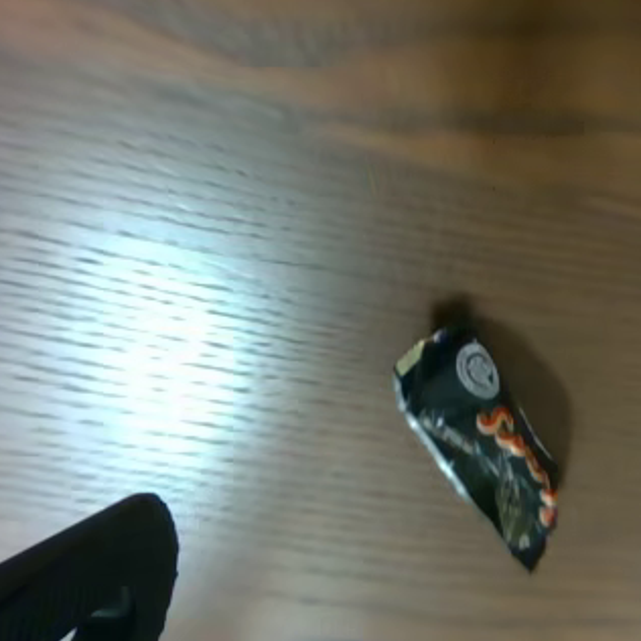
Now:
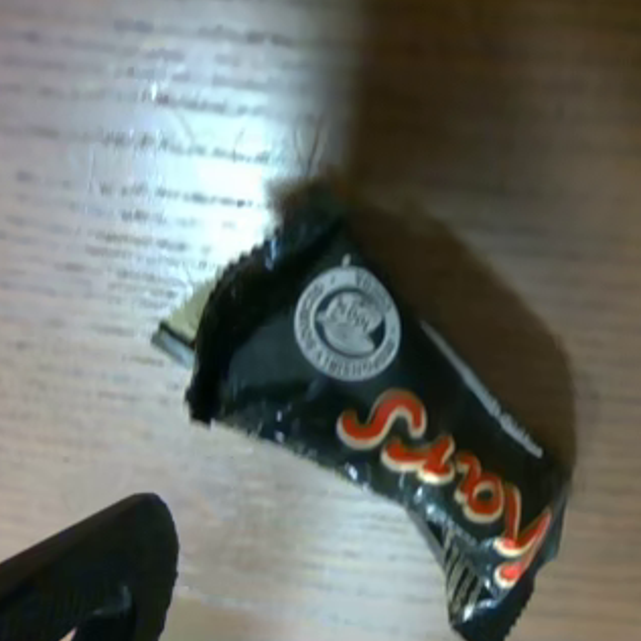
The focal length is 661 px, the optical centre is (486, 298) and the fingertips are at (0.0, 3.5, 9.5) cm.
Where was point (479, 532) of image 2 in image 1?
[535, 486]
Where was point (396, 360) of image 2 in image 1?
[499, 391]
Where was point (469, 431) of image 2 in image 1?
[525, 436]
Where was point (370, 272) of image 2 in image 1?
[484, 347]
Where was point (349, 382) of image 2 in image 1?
[483, 399]
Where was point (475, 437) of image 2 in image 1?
[527, 440]
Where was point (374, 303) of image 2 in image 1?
[488, 362]
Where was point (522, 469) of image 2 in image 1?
[546, 464]
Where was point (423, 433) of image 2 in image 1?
[512, 428]
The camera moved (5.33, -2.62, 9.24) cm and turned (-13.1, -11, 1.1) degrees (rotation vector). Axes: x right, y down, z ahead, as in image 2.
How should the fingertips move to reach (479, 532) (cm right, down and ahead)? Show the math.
Same point in image 1: (535, 486)
Lens distortion: small
Without the rotation = (535, 486) rotated by (13.1, 11, -1.1) degrees = (664, 331)
Disparity in y = 331 - 532 = -201 px
Pixels from centre = 331 - 298 = 33 px
Depth = (focal length · move down - pixels from centre · move ahead) / disparity = (661 · (-2.62) - 33 · 9.24) / (-201) = (-1731.82 - 304.92) / (-201) = -2036.74 / (-201) = 10.1 cm
Right of the camera = (x - centre x) · depth / focal length = (479 - 486) · 10.1 / 661 = -0.1 cm
Down from the camera = (y - centre y) · depth / focal length = (532 - 298) · 10.1 / 661 = 3.6 cm
From the fingertips = (right, down, depth) - fingertips = (-0.1, 3.6, 10.1) - (0.0, 3.5, 9.5) = (-0.1, 0.1, 0.6) cm
Between the fingers? maybe
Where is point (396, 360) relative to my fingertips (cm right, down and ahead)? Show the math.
Same point in image 1: (499, 391)
Lens distortion: small
Without the rotation = (499, 391) rotated by (13.1, 11, -1.1) degrees = (628, 238)
Disparity in x = 628 - 396 = 232 px
Pixels from centre = 628 - 486 = 142 px
Depth = (focal length · move right - pixels from centre · move ahead) / disparity = (661 · 5.33 - 142 · 9.24) / 232 = (3523.13 - 1312.08) / 232 = 2211.05 / 232 = 9.5 cm
Right of the camera = (x - centre x) · depth / focal length = (396 - 486) · 9.5 / 661 = -1.3 cm
Down from the camera = (y - centre y) · depth / focal length = (360 - 298) · 9.5 / 661 = 0.9 cm
From the fingertips = (right, down, depth) - fingertips = (-1.3, 0.9, 9.5) - (0.0, 3.5, 9.5) = (-1.3, -2.6, 0.0) cm
Between the fingers? no
